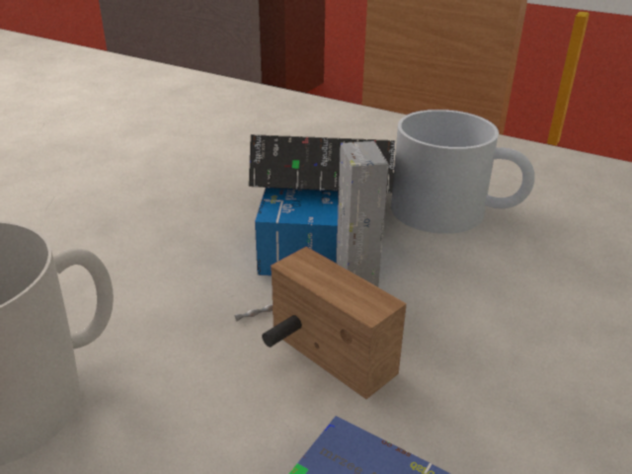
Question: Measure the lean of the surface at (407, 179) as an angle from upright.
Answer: 0°.

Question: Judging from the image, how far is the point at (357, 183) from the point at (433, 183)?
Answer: 15 centimeters.

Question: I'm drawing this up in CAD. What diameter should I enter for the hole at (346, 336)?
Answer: 1 centimeter.

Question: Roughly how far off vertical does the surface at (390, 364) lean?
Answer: 0°.

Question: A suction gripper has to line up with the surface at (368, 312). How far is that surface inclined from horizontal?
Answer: 0°.

